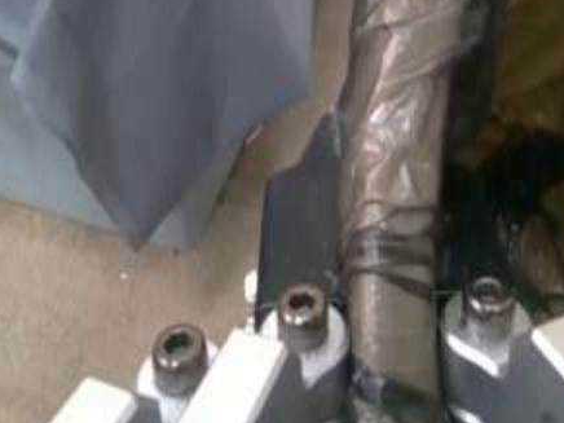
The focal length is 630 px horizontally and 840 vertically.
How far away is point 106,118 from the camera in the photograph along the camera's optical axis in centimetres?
33.6

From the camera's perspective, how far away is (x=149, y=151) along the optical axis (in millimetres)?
362

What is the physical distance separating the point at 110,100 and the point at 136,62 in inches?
0.78

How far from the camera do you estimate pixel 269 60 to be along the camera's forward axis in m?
0.384

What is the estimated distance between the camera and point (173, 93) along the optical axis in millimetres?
356

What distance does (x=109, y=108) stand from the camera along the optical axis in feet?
1.097

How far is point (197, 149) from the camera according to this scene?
383 mm

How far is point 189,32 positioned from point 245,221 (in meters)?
0.220

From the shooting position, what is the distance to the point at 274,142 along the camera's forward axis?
0.596m

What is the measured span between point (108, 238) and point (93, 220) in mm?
17

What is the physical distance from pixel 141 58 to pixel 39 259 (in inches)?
10.80

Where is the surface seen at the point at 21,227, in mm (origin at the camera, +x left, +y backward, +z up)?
(233, -579, -10)

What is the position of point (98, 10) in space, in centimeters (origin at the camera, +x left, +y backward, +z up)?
(9.0, -31.1, 7.4)

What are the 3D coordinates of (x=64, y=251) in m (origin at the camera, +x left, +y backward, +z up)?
(0.188, -0.559, -0.025)

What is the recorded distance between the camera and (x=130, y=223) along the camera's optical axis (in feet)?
1.234

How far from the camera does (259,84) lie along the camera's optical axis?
15.29 inches
